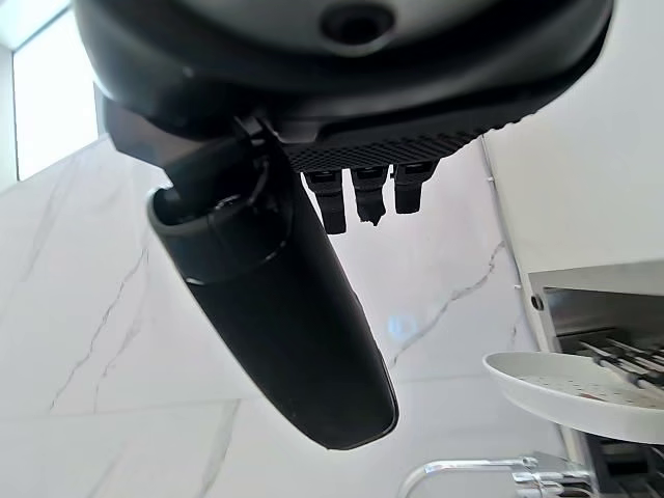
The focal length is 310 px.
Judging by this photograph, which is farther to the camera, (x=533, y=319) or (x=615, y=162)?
(x=533, y=319)

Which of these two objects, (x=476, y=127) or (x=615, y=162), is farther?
(x=615, y=162)

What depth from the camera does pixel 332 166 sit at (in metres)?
0.082

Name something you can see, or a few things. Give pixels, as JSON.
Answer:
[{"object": "white plate", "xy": [581, 395]}]

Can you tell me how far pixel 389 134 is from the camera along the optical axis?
6.0 cm

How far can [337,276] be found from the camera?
0.238ft

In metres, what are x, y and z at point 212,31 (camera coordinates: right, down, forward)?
(-0.016, -0.031, 0.043)

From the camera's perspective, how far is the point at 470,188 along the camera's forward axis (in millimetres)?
584

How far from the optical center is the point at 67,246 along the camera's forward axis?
954mm

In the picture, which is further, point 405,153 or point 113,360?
point 113,360

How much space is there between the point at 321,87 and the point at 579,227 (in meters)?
0.440

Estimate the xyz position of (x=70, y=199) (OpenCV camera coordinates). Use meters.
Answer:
(-0.792, -0.181, 0.962)

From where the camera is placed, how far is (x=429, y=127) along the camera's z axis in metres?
0.057

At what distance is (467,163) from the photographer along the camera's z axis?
0.590 metres

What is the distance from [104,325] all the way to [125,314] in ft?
0.294

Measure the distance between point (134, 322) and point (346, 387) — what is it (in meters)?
0.914

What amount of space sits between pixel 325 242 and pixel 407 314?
0.564 m

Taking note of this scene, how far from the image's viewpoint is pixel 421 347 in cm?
58.7
